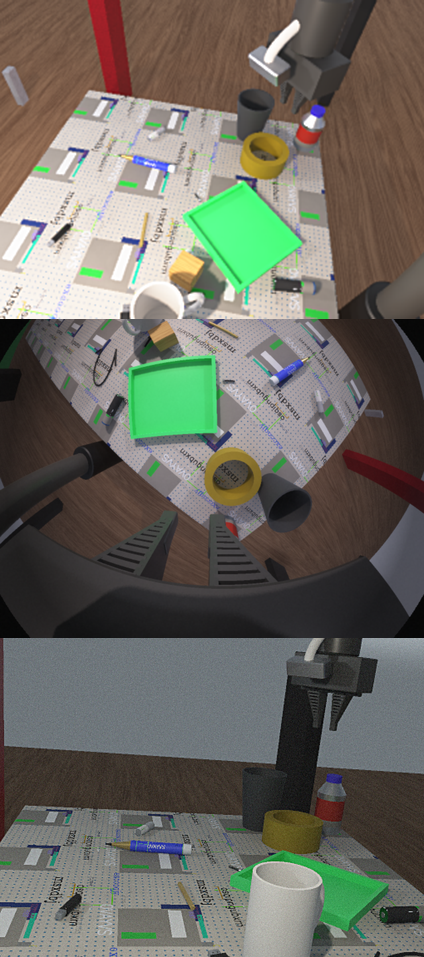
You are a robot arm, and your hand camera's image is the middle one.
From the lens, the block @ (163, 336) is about 18 cm away.
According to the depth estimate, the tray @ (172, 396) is 26 cm from the camera.
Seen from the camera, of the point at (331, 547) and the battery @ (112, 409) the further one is the point at (331, 547).
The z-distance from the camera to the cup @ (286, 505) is 28 cm.
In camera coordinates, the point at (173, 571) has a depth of 140 cm.
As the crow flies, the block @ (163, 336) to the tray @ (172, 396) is 13 cm.
